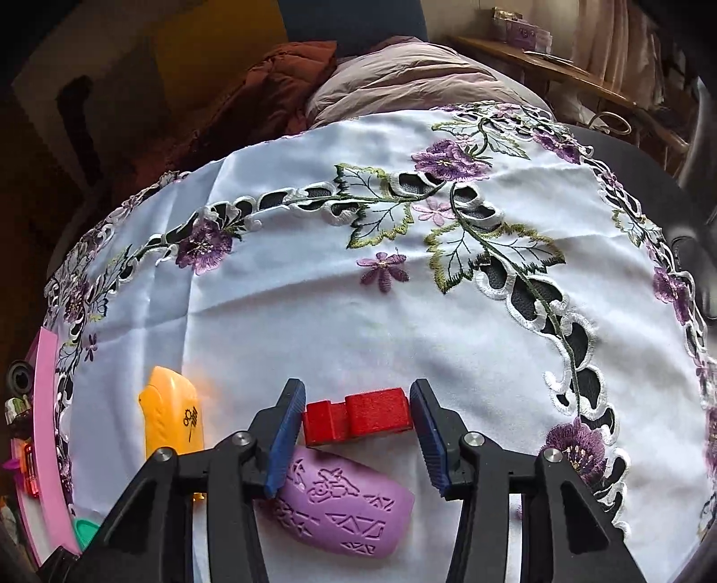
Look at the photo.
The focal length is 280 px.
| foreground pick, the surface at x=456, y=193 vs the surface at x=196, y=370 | The surface at x=196, y=370 |
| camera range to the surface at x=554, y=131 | 21.0 cm |
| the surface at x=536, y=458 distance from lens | 6.5 cm |
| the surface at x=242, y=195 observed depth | 20.8 cm |
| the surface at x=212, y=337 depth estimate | 15.2 cm |
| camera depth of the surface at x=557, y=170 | 17.8 cm |
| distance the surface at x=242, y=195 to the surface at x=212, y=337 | 13.0 cm |
